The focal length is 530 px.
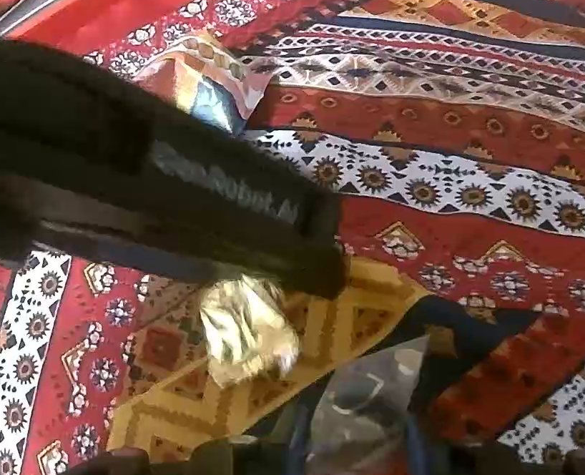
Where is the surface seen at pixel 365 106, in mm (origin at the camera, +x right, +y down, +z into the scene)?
(37, -68, 271)

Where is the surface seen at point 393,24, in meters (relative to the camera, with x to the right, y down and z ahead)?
(0.060, -0.135, 0.314)

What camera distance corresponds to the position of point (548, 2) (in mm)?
316

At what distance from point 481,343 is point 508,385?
0.019m

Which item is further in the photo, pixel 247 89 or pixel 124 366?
pixel 247 89

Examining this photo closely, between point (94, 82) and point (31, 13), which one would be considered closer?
point (94, 82)

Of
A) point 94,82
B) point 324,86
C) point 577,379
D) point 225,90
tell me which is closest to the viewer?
point 94,82

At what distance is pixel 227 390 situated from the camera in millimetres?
195

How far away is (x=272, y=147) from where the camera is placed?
265 mm

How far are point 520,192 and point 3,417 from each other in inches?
9.96

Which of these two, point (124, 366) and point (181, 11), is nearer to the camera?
point (124, 366)

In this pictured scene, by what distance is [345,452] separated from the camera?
0.420ft

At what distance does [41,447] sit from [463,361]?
176 millimetres

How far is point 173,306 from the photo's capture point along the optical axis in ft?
0.731

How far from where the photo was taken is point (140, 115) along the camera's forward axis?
3.08 inches

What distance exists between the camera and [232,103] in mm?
262

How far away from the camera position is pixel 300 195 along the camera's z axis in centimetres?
10.2

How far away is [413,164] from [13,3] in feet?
1.096

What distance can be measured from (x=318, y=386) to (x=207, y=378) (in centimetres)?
4.5

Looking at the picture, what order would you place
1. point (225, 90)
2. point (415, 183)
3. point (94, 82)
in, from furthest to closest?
point (225, 90) > point (415, 183) > point (94, 82)

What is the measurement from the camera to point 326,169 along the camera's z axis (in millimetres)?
246

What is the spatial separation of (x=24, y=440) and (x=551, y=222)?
0.249 metres

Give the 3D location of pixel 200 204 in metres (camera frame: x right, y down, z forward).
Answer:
(-0.016, -0.006, 0.090)
